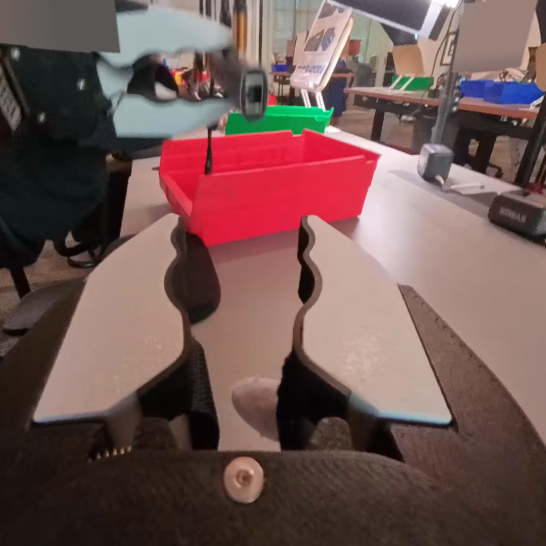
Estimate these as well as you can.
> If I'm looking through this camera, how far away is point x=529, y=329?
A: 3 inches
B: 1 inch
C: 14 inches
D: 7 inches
C
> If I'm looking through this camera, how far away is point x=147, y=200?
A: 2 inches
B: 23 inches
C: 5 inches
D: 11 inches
B
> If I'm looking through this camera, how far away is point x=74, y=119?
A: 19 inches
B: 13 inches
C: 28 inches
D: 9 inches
D
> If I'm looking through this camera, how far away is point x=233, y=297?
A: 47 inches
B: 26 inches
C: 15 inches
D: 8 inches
C
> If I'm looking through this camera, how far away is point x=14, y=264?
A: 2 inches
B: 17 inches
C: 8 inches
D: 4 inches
B
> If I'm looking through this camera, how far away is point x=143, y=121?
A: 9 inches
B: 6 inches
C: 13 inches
A
